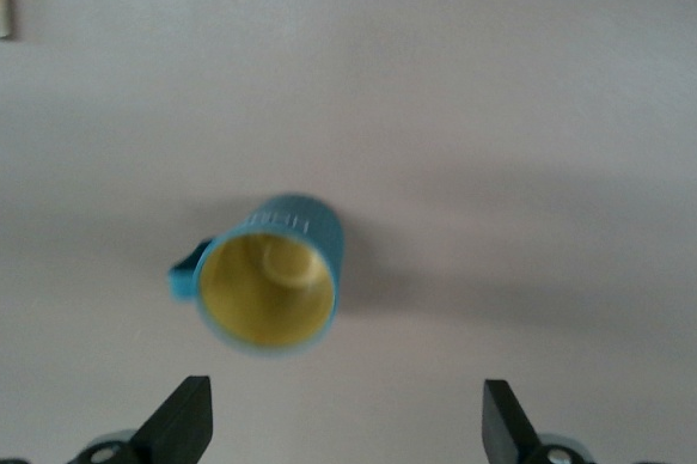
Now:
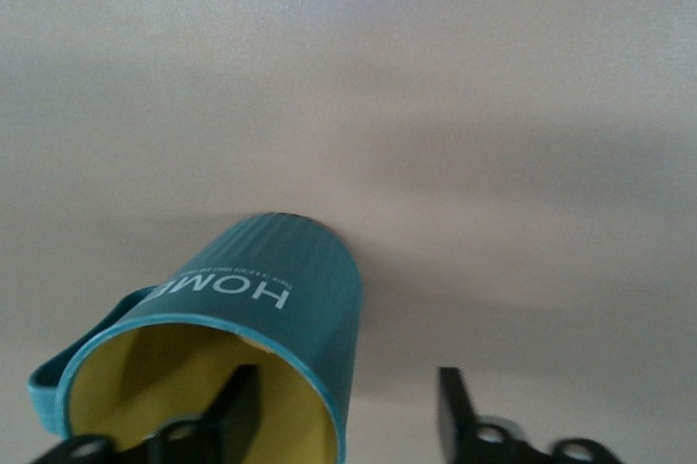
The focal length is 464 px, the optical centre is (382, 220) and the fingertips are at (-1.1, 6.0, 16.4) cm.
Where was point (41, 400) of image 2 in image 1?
[179, 278]
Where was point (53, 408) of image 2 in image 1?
[185, 283]
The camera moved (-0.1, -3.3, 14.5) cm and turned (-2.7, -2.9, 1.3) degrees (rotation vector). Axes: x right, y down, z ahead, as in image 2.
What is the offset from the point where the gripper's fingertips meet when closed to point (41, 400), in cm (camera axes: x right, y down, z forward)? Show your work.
Match in image 1: (179, 278)
Lens distortion: small
Corrected for the turn = (179, 278) rotated by (2.7, 2.9, -1.3) degrees = (208, 259)
Shift in x = 208 - 41 = 167 px
Pixels from centre = 208 - 382 = -174 px
Depth = (focal length * move right - pixels from centre * move ahead) / shift = (464 * (-0.1) - (-174) * 14.5) / 167 = (-46.4 - (-2523)) / 167 = 2476.6 / 167 = 14.8 cm
Right of the camera = (x - centre x) * depth / focal length = (41 - 382) * 14.8 / 464 = -10.9 cm
Down from the camera = (y - centre y) * depth / focal length = (400 - 220) * 14.8 / 464 = 5.7 cm
From the fingertips = (right, down, depth) - fingertips = (-10.9, 5.7, 14.8) - (-1.1, 6.0, 16.4) = (-9.8, -0.3, -1.6) cm
Between the fingers? no
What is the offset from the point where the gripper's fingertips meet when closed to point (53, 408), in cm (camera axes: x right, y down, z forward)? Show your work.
Match in image 1: (185, 283)
Lens distortion: small
Corrected for the turn = (185, 283) rotated by (2.7, 2.9, -1.3) degrees = (214, 264)
Shift in x = 214 - 53 = 161 px
Pixels from centre = 214 - 382 = -168 px
Depth = (focal length * move right - pixels from centre * move ahead) / shift = (464 * (-0.1) - (-168) * 14.5) / 161 = (-46.4 - (-2436)) / 161 = 2389.6 / 161 = 14.8 cm
Right of the camera = (x - centre x) * depth / focal length = (53 - 382) * 14.8 / 464 = -10.5 cm
Down from the camera = (y - centre y) * depth / focal length = (408 - 220) * 14.8 / 464 = 6.0 cm
From the fingertips = (right, down, depth) - fingertips = (-10.5, 6.0, 14.8) - (-1.1, 6.0, 16.4) = (-9.4, 0.0, -1.6) cm
Between the fingers? no
